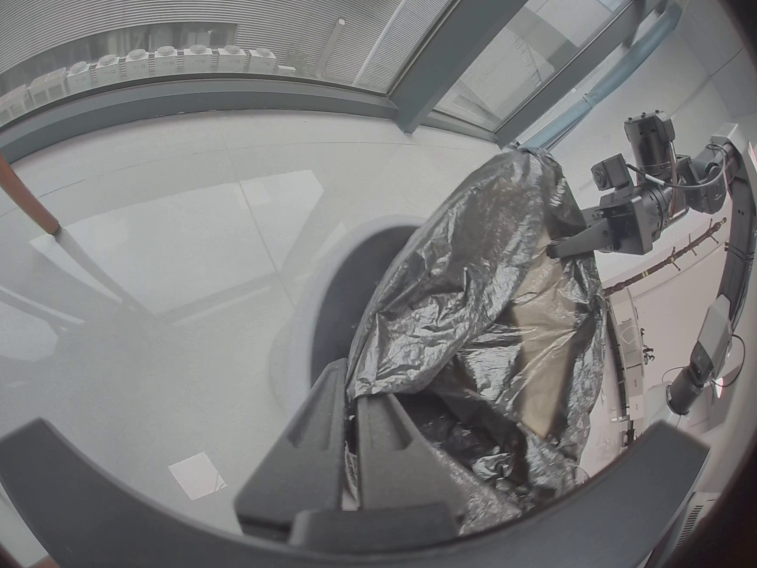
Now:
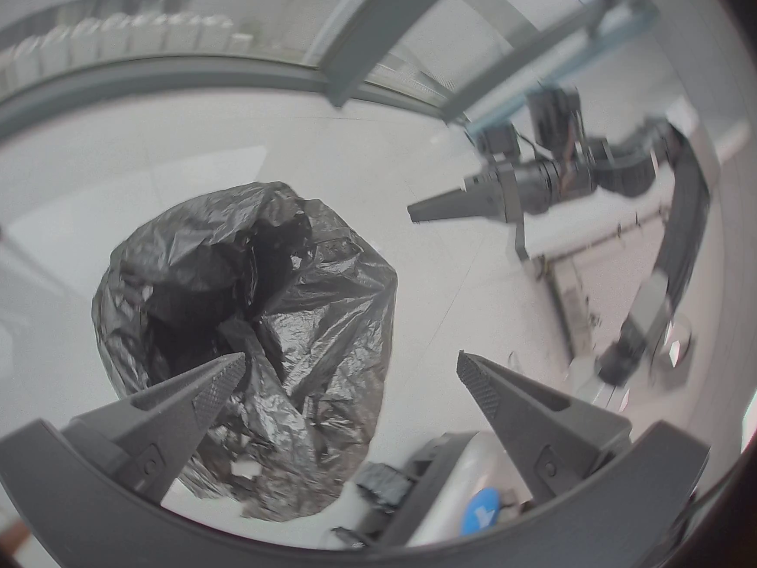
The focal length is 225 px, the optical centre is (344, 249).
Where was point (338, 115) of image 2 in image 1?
[409, 142]
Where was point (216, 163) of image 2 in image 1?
[306, 185]
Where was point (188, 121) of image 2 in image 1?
[274, 141]
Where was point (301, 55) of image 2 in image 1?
[372, 81]
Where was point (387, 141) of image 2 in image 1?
[453, 167]
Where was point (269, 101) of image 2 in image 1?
[346, 125]
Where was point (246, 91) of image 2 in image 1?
[324, 115]
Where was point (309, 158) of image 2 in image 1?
[390, 184]
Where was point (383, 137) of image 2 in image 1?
[449, 163]
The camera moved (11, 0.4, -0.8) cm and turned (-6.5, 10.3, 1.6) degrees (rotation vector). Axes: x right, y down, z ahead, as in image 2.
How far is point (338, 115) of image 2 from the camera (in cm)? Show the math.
In image 1: (409, 142)
Lens distortion: too large to triangulate
Depth: about 76.0 cm
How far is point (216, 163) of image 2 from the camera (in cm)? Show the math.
In image 1: (306, 185)
Lens distortion: too large to triangulate
Depth: about 42.4 cm
